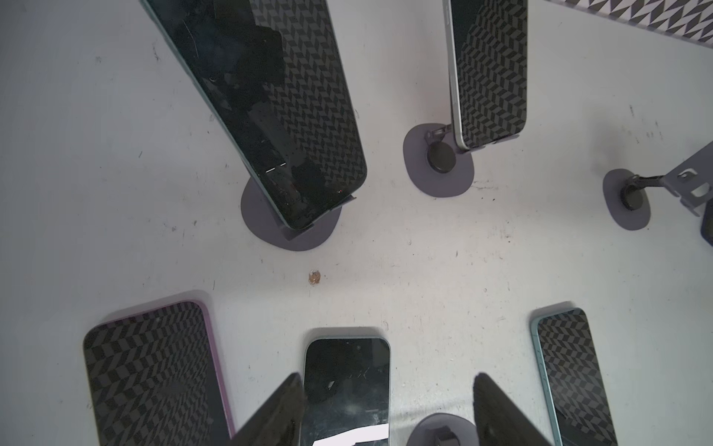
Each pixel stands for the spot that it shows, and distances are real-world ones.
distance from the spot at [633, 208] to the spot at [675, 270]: 10.6 cm
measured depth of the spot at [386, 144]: 26.6 cm
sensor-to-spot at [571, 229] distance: 31.1 cm
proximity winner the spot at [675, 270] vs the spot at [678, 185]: the spot at [678, 185]
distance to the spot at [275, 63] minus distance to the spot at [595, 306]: -17.6 cm
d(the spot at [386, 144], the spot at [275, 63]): 15.5 cm
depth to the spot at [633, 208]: 33.7 cm
